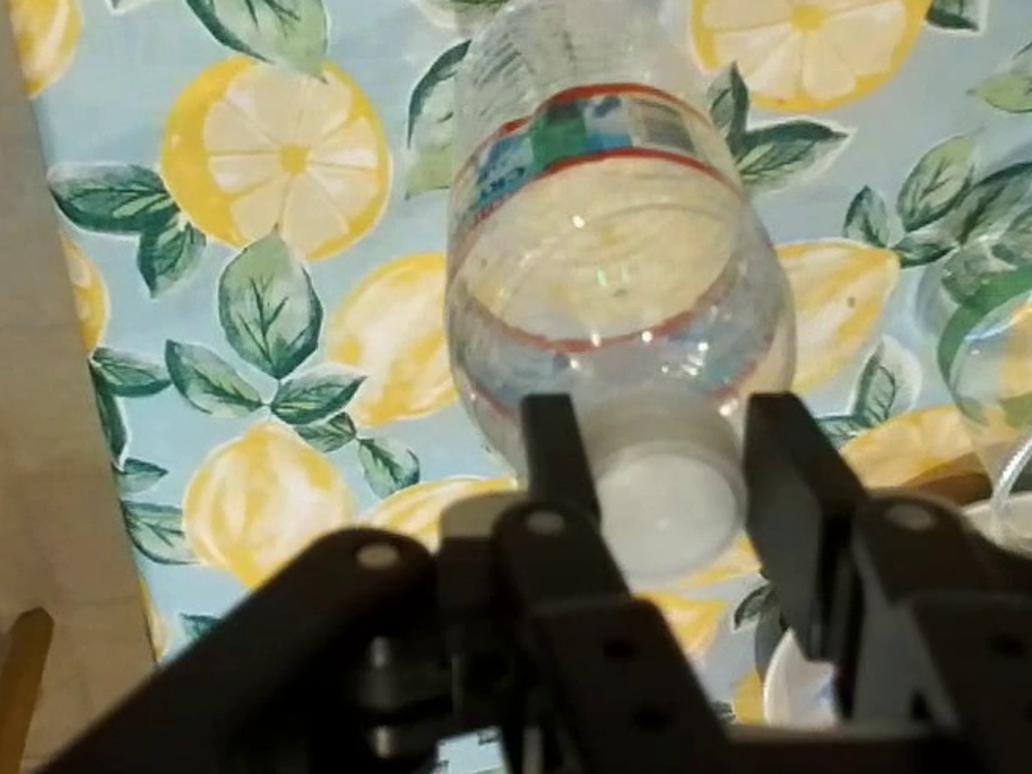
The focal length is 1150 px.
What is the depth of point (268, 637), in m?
0.105
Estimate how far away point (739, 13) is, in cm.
37.1
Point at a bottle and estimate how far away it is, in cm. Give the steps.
Location: (616, 284)
Opposite edges: (449, 349), (757, 220)
Size in pixels = sqrt((757 - 449)^2 + (349 - 220)^2) = 334 px
Actual size: about 5.9 cm
Depth = focal length * actual size / size in pixels = 1150 * 5.9 / 334 = 20.3 cm
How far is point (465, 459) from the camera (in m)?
0.468
